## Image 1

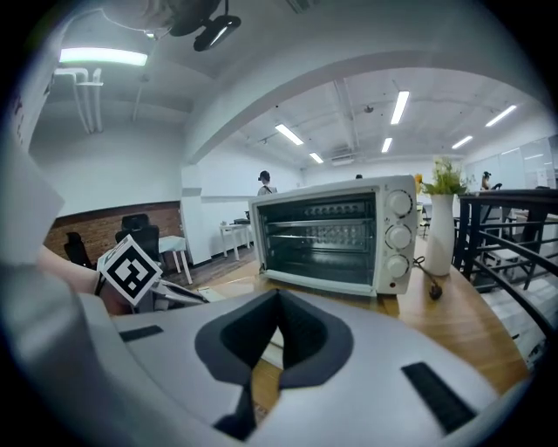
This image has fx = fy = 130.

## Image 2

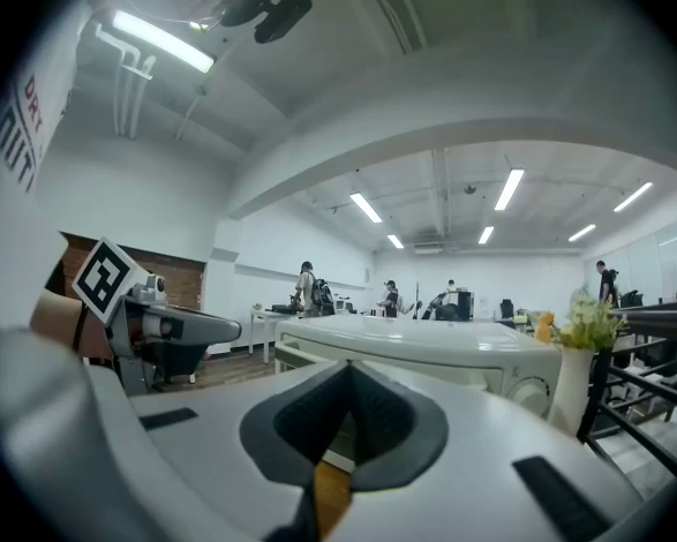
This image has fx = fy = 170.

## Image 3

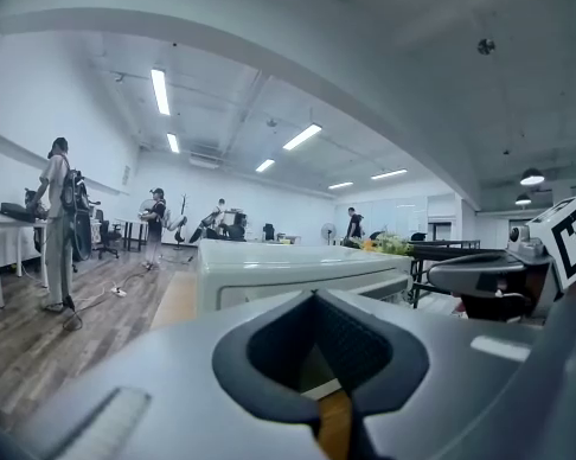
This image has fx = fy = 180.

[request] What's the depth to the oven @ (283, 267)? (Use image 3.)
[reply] Approx. 0.22 metres.
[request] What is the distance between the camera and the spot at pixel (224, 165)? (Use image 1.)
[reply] Approx. 3.04 metres.
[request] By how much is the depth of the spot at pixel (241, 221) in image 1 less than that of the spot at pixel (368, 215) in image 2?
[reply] 0.54 metres.
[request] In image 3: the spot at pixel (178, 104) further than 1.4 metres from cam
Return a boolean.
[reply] True
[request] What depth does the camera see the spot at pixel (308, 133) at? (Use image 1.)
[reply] Approx. 3.69 metres.
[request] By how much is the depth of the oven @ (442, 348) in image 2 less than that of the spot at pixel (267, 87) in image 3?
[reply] 2.40 metres.
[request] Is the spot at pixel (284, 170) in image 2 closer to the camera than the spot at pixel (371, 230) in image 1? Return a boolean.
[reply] False
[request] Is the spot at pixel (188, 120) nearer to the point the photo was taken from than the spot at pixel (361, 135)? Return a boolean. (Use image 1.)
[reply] True
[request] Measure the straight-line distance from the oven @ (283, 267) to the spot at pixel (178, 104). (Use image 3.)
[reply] Approx. 4.54 metres.
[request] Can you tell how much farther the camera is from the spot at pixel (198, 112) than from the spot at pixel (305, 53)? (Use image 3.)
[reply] Approx. 2.42 metres.
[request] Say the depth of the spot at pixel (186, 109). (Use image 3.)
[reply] Approx. 3.22 metres.
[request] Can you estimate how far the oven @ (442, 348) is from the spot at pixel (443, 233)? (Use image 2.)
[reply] Approx. 5.83 metres.
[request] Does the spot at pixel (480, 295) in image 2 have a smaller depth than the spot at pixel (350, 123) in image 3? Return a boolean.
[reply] False
